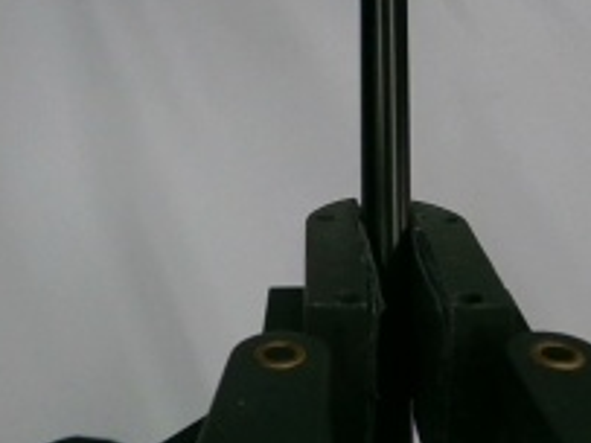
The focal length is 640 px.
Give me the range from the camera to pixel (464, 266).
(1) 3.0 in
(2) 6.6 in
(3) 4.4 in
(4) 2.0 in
1

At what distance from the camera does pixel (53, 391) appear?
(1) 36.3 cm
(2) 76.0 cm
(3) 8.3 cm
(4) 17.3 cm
4

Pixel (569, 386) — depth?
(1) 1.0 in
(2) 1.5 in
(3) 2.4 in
3

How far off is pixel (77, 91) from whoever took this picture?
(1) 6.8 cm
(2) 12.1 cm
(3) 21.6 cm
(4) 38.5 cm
3

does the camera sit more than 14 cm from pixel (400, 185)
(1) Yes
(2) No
2

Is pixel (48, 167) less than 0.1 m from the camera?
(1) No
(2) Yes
1

